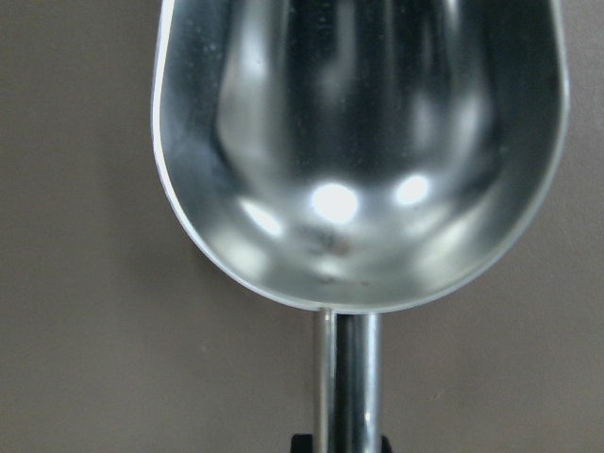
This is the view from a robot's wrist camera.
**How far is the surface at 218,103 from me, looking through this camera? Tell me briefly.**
13.5 cm.

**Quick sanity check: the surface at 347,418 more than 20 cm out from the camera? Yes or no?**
no

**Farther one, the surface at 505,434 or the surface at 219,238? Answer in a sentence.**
That's the surface at 505,434.

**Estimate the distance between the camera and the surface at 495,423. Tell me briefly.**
Roughly 17.0 cm from the viewpoint.

